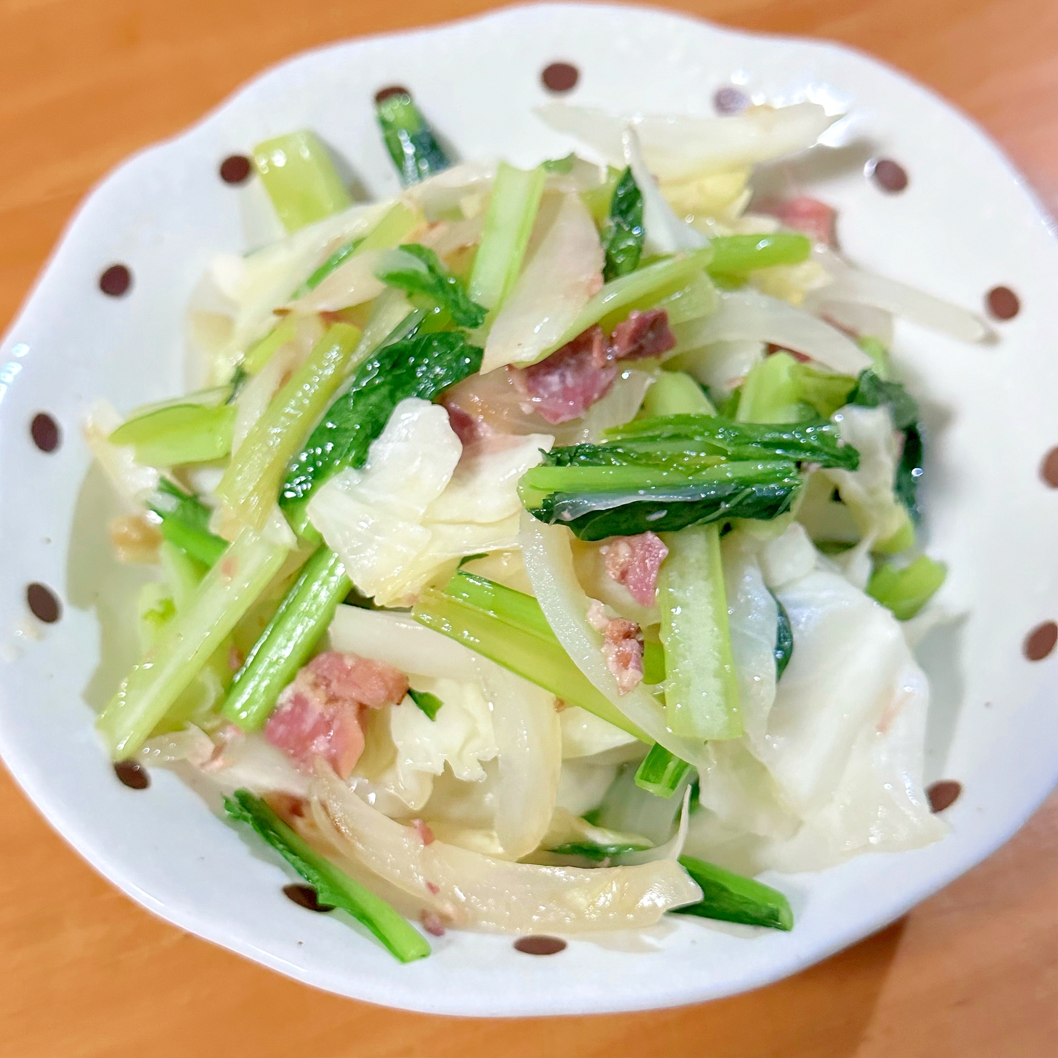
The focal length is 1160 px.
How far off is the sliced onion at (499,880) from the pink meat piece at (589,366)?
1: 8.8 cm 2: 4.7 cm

1

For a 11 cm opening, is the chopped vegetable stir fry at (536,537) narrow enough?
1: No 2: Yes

1

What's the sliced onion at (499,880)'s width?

1.1 cm.

